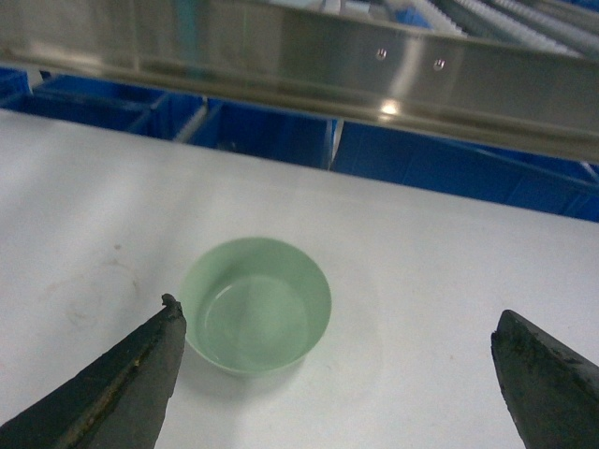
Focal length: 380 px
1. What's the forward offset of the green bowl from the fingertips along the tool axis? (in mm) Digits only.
186
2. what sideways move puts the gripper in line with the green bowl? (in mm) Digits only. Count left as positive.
59
